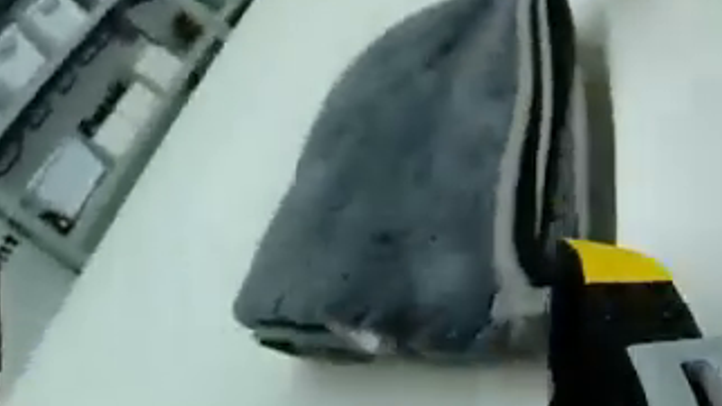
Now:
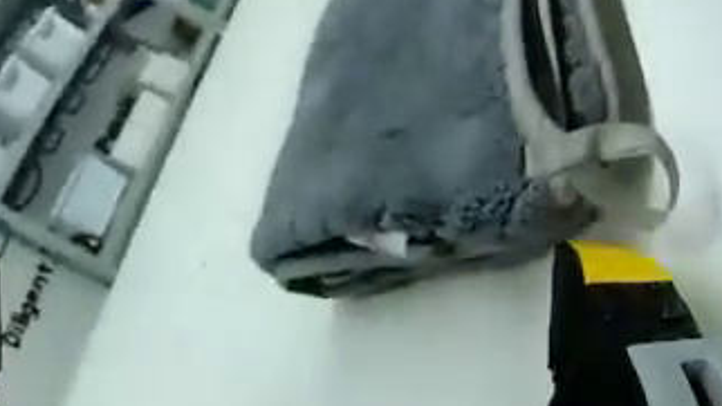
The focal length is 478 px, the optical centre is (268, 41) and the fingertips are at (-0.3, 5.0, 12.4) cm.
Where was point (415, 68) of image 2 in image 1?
[416, 179]
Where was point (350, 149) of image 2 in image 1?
[343, 242]
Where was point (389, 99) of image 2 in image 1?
[386, 201]
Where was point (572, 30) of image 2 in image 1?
[563, 176]
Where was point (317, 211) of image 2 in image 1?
[303, 298]
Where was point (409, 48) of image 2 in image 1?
[412, 156]
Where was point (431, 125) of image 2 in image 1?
[421, 241]
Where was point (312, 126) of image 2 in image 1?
[309, 208]
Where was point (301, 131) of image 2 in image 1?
[297, 209]
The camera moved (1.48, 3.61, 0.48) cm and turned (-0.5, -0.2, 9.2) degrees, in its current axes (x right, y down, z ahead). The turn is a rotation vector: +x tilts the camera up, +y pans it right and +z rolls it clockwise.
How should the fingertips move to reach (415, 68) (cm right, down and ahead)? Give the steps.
Match in image 1: (416, 179)
Lens distortion: too large to triangulate
Estimated depth ~ 17.1 cm
Right of the camera ~ 5.5 cm
Down from the camera ~ 1.0 cm
From the fingertips = (right, down, depth) - fingertips = (5.5, 1.0, 17.1) - (-0.3, 5.0, 12.4) = (5.8, -4.0, 4.7) cm
Between the fingers? no
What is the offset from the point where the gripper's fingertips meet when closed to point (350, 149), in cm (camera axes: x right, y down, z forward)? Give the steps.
Match in image 1: (343, 242)
Lens distortion: too large to triangulate
Estimated depth ~ 17.0 cm
Right of the camera = (x - centre x) * depth / focal length = (350 - 268) * 17.0 / 478 = 2.9 cm
Down from the camera = (y - centre y) * depth / focal length = (149 - 41) * 17.0 / 478 = 3.8 cm
From the fingertips = (right, down, depth) - fingertips = (2.9, 3.8, 17.0) - (-0.3, 5.0, 12.4) = (3.2, -1.2, 4.6) cm
Between the fingers? no
